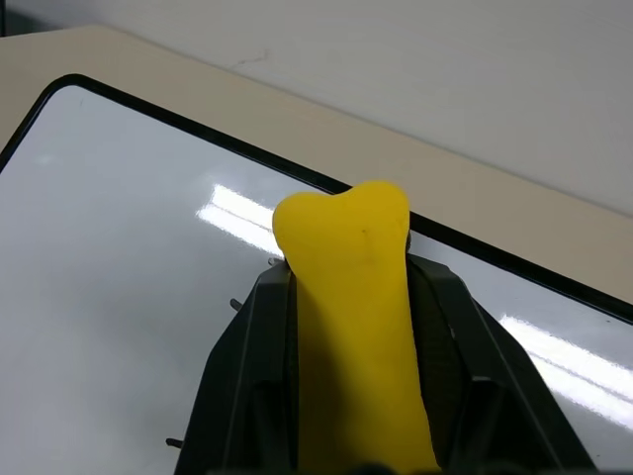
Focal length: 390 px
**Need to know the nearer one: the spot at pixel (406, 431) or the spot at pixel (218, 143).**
The spot at pixel (406, 431).

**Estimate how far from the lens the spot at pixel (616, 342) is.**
Approx. 3.8 inches.

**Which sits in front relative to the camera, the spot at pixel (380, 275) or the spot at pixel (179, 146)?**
The spot at pixel (380, 275).

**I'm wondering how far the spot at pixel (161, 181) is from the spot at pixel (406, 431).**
Approx. 4.1 inches.

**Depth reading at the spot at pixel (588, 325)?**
Approx. 3.9 inches.

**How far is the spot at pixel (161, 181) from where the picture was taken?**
Approx. 5.1 inches.

